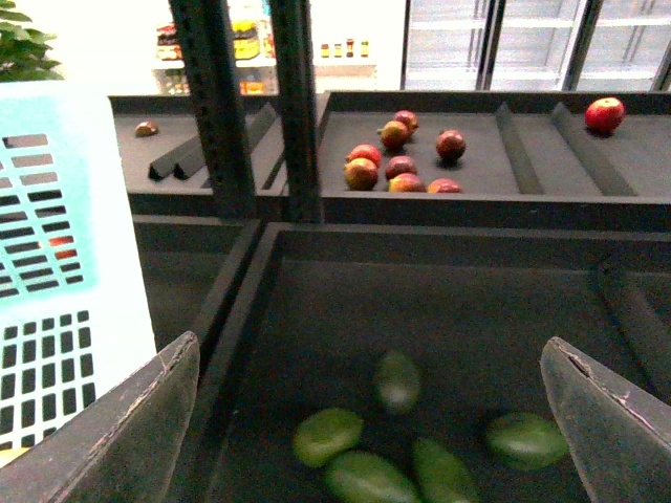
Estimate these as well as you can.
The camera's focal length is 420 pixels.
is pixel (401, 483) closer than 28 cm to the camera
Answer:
No
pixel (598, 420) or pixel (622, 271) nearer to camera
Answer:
Pixel (598, 420)
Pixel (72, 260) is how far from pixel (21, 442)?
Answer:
About 15.0 cm
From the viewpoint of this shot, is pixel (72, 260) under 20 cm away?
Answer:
No
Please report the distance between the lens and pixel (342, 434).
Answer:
About 47.6 cm
